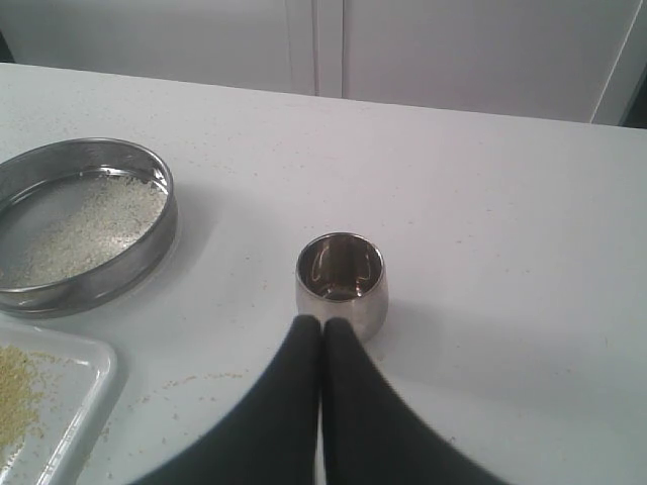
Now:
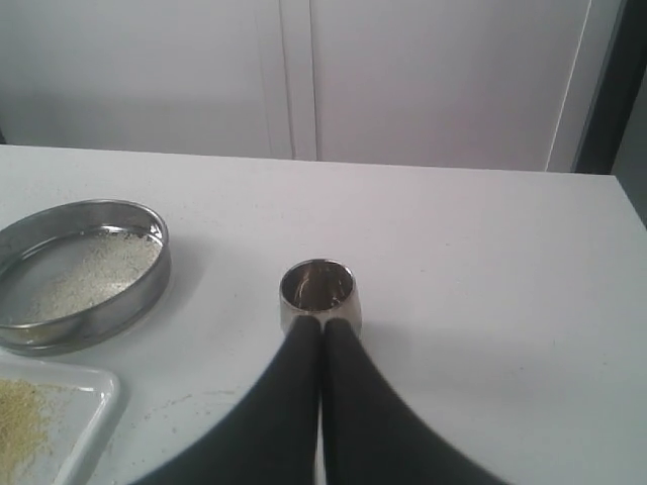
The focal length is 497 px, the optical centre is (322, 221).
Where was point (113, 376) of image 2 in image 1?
[110, 349]
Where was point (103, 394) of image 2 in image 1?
[99, 370]
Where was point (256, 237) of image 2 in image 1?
[272, 191]
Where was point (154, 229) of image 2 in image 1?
[159, 175]
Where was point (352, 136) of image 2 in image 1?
[381, 66]
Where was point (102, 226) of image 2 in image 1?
[102, 168]
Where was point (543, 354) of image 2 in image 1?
[594, 353]
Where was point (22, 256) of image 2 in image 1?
[12, 200]
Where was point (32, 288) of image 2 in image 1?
[25, 238]
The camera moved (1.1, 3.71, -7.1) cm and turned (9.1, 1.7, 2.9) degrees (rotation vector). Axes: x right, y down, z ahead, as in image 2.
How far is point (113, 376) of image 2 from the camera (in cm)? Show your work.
Same point in image 1: (110, 349)
Lens distortion: small
Without the rotation = (110, 349) rotated by (-9.1, -1.7, -2.9) degrees = (89, 452)
Disparity in y = 452 - 376 = 76 px
Pixels from centre = 452 - 221 = 231 px
Depth = (focal length * move down - pixels from centre * move ahead) / disparity = (497 * 3.71 - 231 * (-7.1)) / 76 = (1843.87 - (-1640.1)) / 76 = 3483.97 / 76 = 45.8 cm
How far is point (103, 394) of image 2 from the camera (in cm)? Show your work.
Same point in image 1: (99, 370)
Lens distortion: small
Without the rotation = (99, 370) rotated by (-9.1, -1.7, -2.9) degrees = (76, 477)
Disparity in y = 477 - 394 = 83 px
Pixels from centre = 477 - 221 = 256 px
Depth = (focal length * move down - pixels from centre * move ahead) / disparity = (497 * 3.71 - 256 * (-7.1)) / 83 = (1843.87 - (-1817.6)) / 83 = 3661.47 / 83 = 44.1 cm
